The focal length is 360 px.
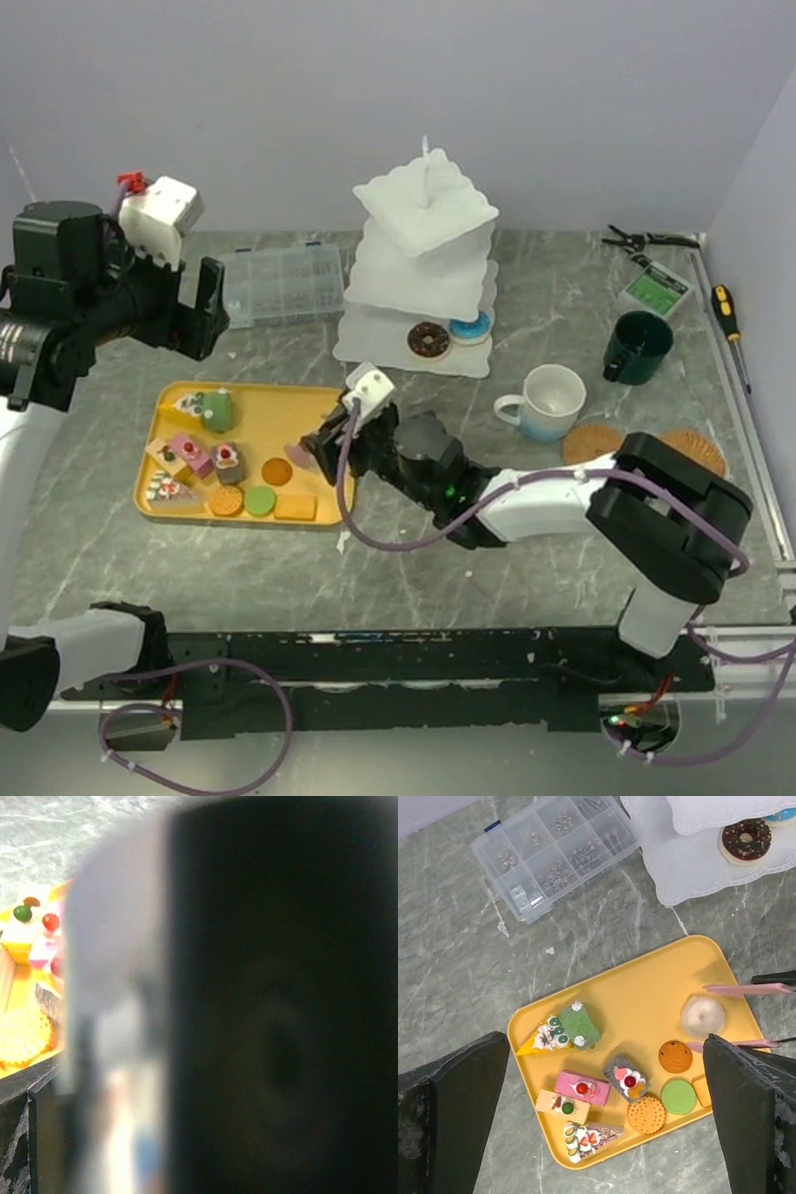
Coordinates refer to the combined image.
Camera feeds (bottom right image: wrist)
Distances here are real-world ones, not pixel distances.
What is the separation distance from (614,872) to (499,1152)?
41.5cm

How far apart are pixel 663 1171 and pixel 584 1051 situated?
0.18 metres

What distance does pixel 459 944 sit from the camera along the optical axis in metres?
0.53

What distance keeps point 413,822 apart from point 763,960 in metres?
0.55

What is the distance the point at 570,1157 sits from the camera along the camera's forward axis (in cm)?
42.5

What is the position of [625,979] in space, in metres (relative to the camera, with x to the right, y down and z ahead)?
(0.040, -0.021, 0.490)

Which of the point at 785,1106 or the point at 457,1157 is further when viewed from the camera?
the point at 457,1157

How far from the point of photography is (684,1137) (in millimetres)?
452

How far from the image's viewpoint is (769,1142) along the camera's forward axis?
0.08 meters

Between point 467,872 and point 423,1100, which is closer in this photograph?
point 423,1100

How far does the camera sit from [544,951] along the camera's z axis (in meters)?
0.51

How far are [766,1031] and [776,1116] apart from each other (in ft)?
1.39

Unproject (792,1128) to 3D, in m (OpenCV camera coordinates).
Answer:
(0.041, 0.028, 0.071)

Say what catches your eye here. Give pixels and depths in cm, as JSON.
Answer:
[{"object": "white round pastry", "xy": [703, 1015], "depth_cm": 44.5}]

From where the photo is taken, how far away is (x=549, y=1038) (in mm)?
447

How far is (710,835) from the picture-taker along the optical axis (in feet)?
1.64

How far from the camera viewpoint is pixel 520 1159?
1.544ft
